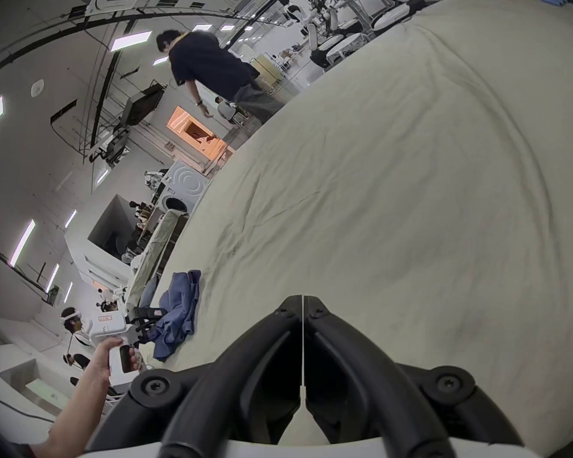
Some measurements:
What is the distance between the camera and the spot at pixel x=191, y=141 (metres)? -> 7.12
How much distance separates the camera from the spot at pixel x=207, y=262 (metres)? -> 0.53
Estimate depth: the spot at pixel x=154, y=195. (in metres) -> 2.66
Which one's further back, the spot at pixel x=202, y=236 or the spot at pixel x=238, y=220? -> spot at pixel x=202, y=236
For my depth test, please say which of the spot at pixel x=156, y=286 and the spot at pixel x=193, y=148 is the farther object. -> spot at pixel x=193, y=148
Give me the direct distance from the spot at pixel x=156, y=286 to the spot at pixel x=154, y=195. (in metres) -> 1.89
